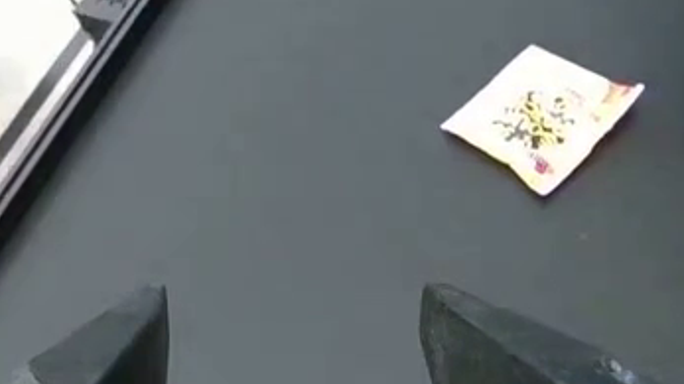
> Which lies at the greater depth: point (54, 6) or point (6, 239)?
point (54, 6)
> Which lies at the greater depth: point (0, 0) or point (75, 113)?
point (0, 0)
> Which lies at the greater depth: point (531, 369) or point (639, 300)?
point (639, 300)
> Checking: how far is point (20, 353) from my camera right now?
15.0 inches
